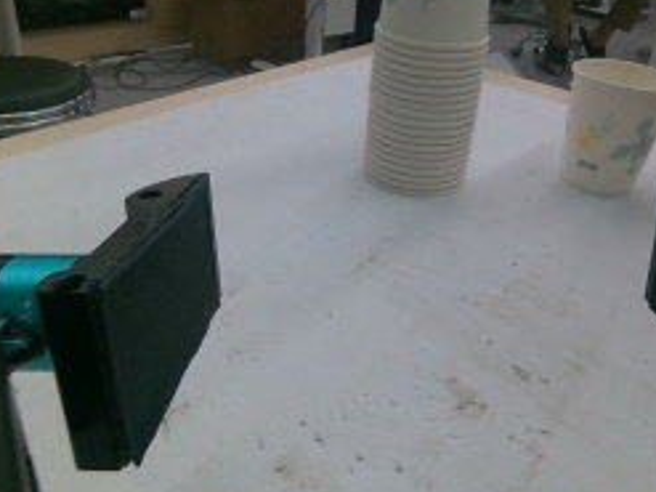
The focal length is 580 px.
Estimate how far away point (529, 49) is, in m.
3.325
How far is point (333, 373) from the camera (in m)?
0.238
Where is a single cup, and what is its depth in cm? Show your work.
Location: (614, 126)
Endpoints: (568, 117), (653, 138)
Apparent span = √((653 - 568)² + (138 - 117)²) = 88 px
True span ≈ 5.7 cm
Distance = focal length × true span / apparent span = 580 × 5.7 / 88 = 37.6 cm
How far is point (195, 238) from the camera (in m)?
0.094
